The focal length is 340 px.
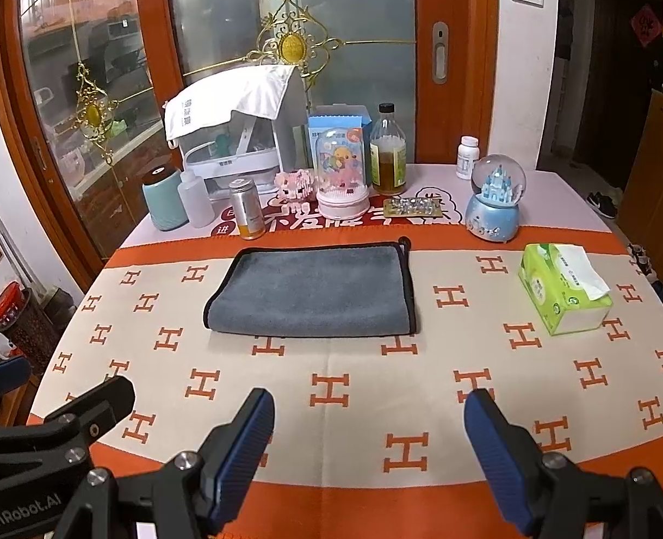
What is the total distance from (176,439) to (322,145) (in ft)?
1.760

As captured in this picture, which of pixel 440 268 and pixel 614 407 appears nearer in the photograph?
pixel 614 407

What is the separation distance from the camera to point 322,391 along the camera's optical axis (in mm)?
377

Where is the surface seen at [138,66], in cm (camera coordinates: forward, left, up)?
(76.4, 61.4, 64.4)

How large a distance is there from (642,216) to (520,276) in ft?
6.670

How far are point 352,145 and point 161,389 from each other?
0.533 metres

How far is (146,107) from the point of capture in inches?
34.00

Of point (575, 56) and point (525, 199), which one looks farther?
point (575, 56)

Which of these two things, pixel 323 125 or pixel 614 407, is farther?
pixel 323 125

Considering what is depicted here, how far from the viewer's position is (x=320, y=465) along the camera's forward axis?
0.308 m

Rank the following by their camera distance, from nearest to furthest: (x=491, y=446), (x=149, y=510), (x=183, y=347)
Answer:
(x=149, y=510), (x=491, y=446), (x=183, y=347)

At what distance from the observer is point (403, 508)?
0.260 meters

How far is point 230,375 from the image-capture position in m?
0.409

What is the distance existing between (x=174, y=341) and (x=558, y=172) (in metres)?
3.187

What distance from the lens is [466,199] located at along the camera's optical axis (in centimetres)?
67.1

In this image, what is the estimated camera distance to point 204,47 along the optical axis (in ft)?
2.256

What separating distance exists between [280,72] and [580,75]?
10.741 feet

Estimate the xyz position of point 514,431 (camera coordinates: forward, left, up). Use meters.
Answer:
(0.083, -0.056, -0.050)

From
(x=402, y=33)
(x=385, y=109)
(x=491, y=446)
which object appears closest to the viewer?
(x=491, y=446)

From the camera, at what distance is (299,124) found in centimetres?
77.9

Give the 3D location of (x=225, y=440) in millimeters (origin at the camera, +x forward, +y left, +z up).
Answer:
(89, 34, -51)

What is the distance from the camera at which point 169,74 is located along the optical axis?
2.304 ft

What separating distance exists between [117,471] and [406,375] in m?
0.404
